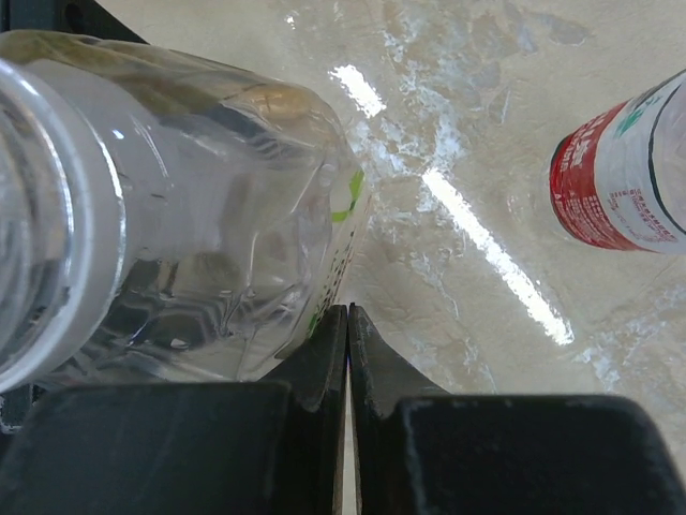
please estimate depth for the point at 647,112
[inches]
=> The camera is 5.0 inches from the point at 647,112.
What depth would a depth sensor at the camera report for the point at 307,29 (inches)?
=> Looks like 9.9 inches.
Measured from the camera, is the point at 323,380 farther than the point at 635,40? Yes or no?
=> no
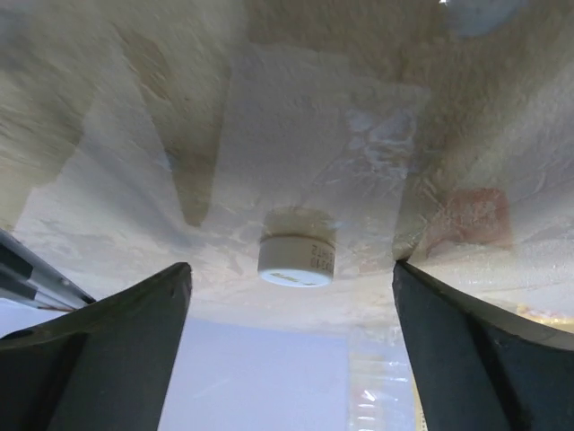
please estimate depth for the point at 221,373
[inches]
=> The camera is 21.3 inches from the point at 221,373.
What depth would a depth sensor at the camera report for the point at 489,150 (inches)?
=> Looks like 2.7 inches.
Measured from the camera, is the point at 88,146 farther than the point at 242,402? Yes or no?
=> no
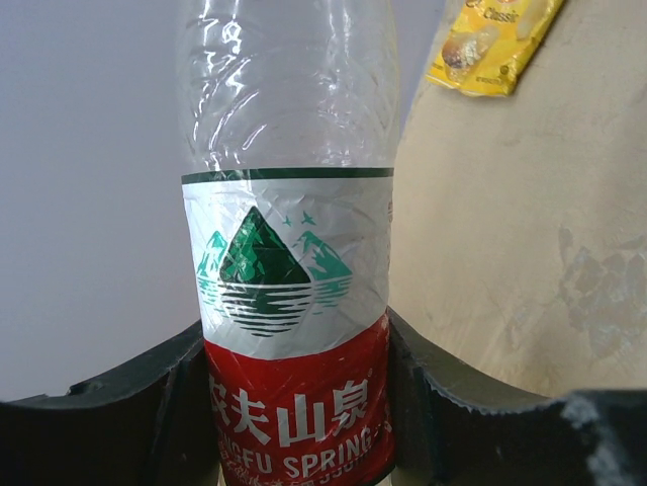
please estimate depth for the point at 358,226
[inches]
=> The camera is 3.4 inches from the point at 358,226.
What depth would a depth sensor at the camera report for the point at 479,215 (inches)?
=> Looks like 17.8 inches.
Measured from the camera, is the point at 572,342 farther than the point at 290,237? Yes or no?
=> yes
